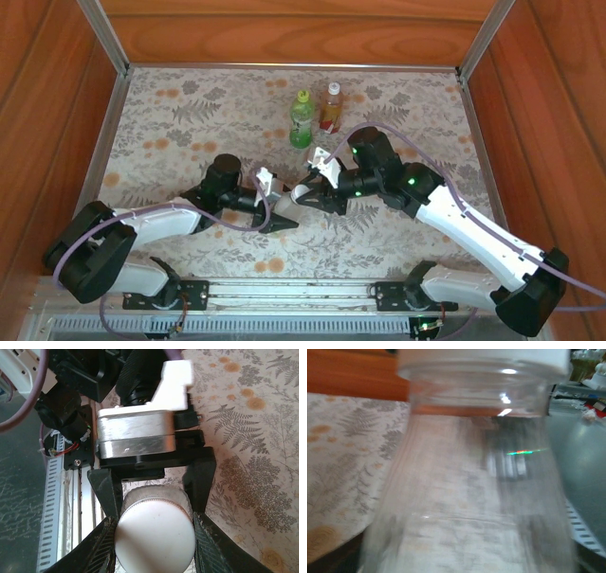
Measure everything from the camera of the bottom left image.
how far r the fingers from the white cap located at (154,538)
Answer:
1.0 cm.
